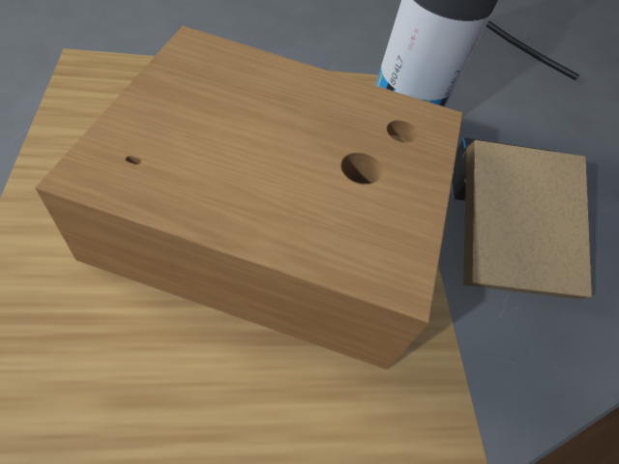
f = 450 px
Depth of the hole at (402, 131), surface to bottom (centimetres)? 1.2 centimetres
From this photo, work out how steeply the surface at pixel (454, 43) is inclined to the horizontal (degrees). 90°
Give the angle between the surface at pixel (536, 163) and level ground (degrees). 21°
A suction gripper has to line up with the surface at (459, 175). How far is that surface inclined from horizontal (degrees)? 90°
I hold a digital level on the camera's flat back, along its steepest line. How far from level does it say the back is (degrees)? 35°
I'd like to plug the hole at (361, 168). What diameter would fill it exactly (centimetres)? 2.4 centimetres
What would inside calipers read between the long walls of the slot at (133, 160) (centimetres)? 0.4 centimetres
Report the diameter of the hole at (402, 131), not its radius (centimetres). 1.9 centimetres
